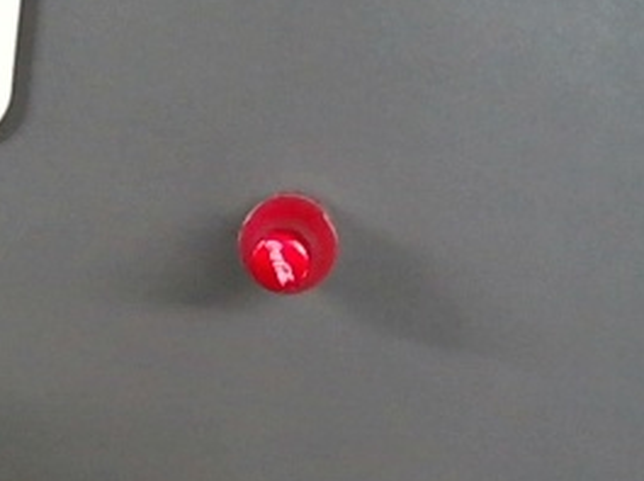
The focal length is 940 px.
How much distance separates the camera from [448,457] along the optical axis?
0.627 meters

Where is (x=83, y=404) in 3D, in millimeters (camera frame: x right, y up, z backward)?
(-162, -112, -622)

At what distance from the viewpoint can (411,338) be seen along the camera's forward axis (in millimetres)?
620

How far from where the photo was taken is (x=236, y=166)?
609 millimetres

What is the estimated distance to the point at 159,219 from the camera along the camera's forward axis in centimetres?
61.2

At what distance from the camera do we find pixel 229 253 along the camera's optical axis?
24.17 inches

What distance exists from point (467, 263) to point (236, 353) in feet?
0.531

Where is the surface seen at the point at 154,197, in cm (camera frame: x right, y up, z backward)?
(-10.9, 2.6, -61.0)

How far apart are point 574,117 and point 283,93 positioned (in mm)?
183

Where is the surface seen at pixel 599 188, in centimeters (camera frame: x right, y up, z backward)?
(17.5, 3.1, -61.3)

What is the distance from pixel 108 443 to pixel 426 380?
221 mm

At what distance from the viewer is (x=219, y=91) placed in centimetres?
60.5

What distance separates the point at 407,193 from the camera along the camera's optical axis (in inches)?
24.09

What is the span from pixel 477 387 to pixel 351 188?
15.6 centimetres

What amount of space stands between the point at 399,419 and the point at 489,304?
0.096m

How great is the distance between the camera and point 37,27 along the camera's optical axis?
0.601 meters

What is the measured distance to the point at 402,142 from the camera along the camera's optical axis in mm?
609

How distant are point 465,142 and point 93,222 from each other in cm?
24.3
